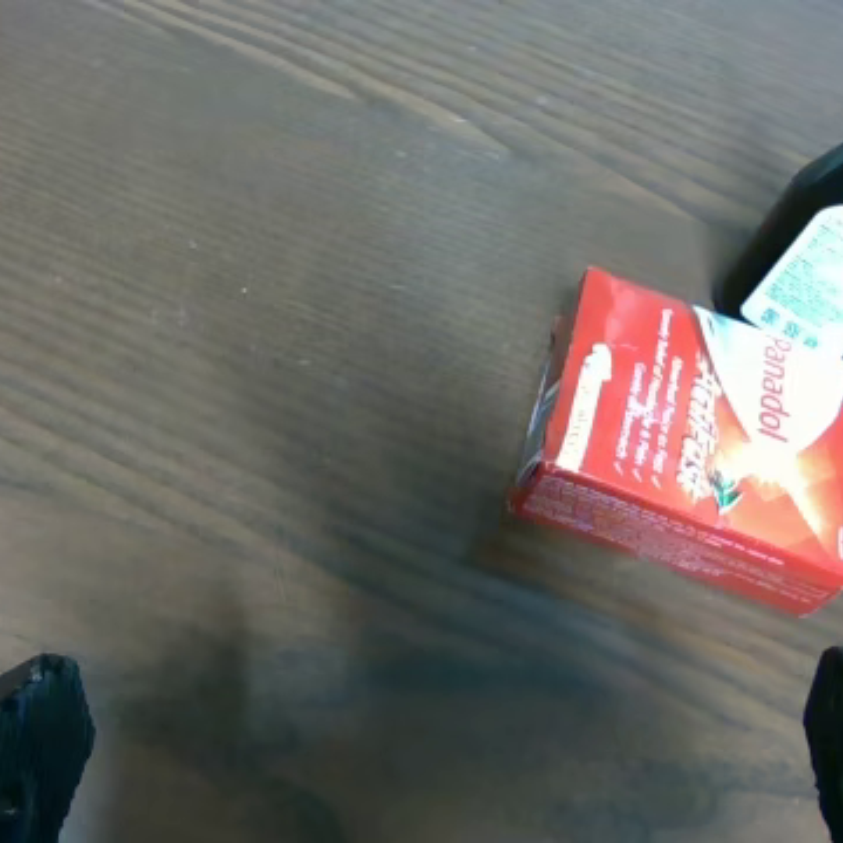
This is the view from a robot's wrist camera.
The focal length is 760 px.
(1) If you cut the picture in two and binned the half without the red Panadol box at <687, 460>, which half, right or left, did you bin?
Solution: left
(2) Moving sideways, through which edge could the red Panadol box at <687, 460> leave the frame only after the longer trip: left or right?
Solution: left
